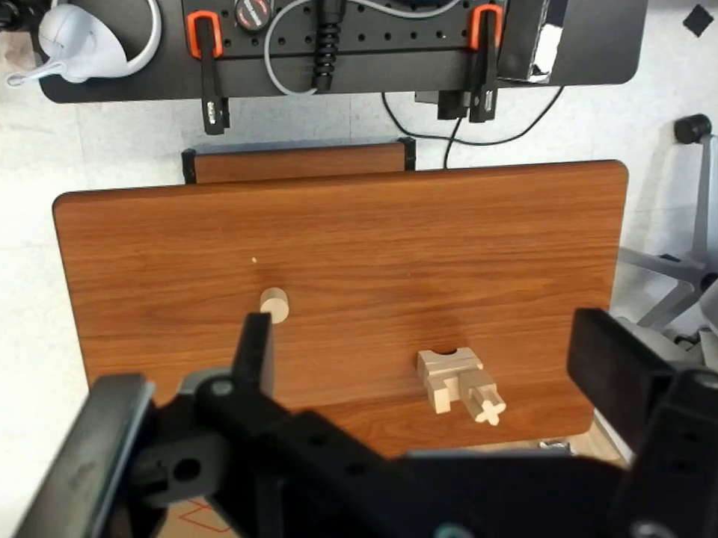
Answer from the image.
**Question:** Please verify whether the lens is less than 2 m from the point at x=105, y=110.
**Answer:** Yes.

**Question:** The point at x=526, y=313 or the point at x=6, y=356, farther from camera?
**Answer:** Probably the point at x=6, y=356.

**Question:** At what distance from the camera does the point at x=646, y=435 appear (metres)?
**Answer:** Looks like 0.10 m.

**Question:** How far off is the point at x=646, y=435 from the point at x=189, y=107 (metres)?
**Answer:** It's about 1.31 m.

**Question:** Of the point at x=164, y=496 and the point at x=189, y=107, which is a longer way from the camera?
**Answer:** It's the point at x=189, y=107.

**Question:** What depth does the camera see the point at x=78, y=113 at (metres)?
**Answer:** Estimated at 1.23 m.

